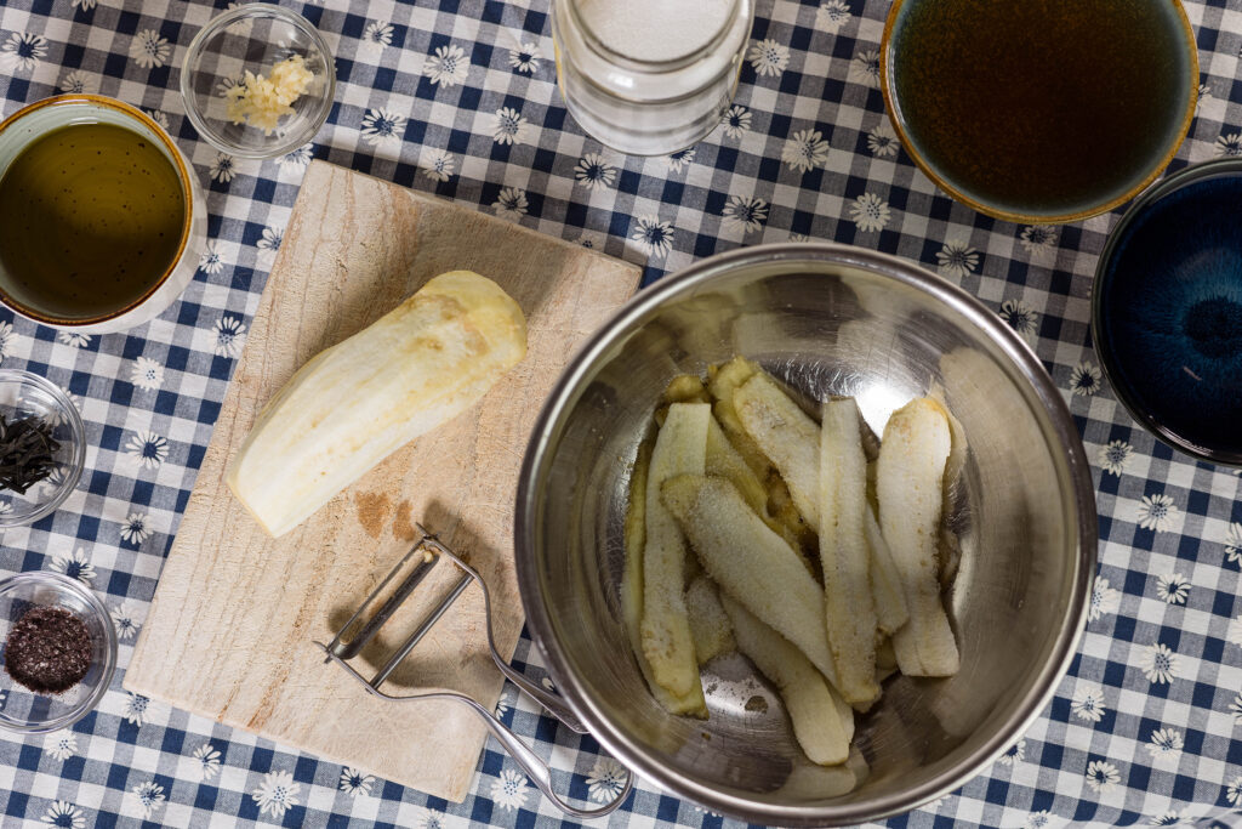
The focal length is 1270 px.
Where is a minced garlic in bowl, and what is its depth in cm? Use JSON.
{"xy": [268, 95], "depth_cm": 54.1}
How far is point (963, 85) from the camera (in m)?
0.507
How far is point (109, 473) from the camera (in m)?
0.553
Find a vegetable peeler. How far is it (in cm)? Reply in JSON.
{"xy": [495, 726], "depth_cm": 51.8}
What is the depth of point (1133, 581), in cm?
54.4
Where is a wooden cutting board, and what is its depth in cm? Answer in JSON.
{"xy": [368, 528], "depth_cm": 52.8}
